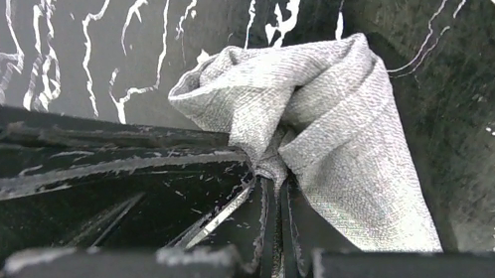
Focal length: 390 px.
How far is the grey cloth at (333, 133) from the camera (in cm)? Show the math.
Physical size ~ 4.6 cm
Edges: (298, 180), (385, 68)
Size in the image = sqrt((385 - 298)**2 + (180 - 68)**2) = 142 px
Depth = focal length * physical size / size in the image = 390 * 4.6 / 142 = 12.6 cm
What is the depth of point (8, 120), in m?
0.085
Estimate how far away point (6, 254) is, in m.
0.079
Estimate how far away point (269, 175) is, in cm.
13.2
